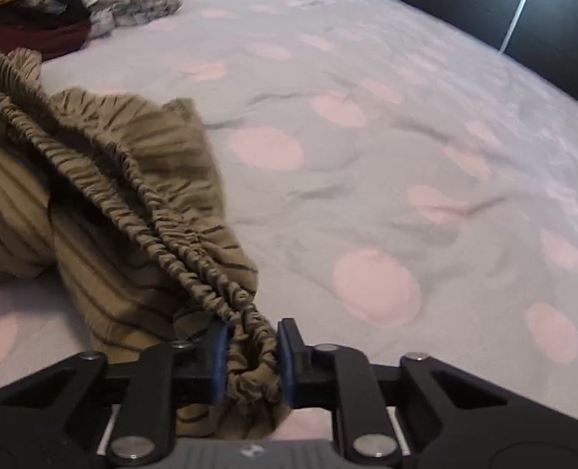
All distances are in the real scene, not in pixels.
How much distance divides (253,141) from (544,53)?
7.314 ft

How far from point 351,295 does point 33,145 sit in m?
0.221

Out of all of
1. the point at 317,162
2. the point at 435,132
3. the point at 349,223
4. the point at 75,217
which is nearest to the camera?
the point at 75,217

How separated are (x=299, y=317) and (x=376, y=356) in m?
0.057

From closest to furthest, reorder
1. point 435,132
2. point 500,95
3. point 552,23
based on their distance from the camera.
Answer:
point 435,132 → point 500,95 → point 552,23

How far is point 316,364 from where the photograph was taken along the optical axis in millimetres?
95

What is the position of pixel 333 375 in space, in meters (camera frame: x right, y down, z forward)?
(0.010, 0.031, 0.089)

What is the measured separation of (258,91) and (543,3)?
2.156 metres

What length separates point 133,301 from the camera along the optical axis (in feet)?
0.532

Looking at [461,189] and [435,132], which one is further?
[435,132]

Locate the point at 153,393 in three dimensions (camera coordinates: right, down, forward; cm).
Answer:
(-2.5, 3.0, 7.0)

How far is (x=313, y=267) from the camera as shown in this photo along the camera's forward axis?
29.6 cm

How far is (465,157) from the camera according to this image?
19.56 inches

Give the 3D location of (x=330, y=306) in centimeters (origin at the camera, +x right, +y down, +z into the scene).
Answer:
(2.8, 4.8, 27.6)

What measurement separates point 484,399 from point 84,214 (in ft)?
0.570

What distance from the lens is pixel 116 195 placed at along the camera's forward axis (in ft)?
0.537

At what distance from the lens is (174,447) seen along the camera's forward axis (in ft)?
0.186

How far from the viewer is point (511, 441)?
55mm

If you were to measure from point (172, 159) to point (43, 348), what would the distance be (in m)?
0.132

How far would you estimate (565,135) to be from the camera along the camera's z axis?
76.3 cm

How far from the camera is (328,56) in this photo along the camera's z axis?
62.4 cm

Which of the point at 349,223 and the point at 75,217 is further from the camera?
the point at 349,223

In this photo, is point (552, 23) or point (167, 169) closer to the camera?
point (167, 169)
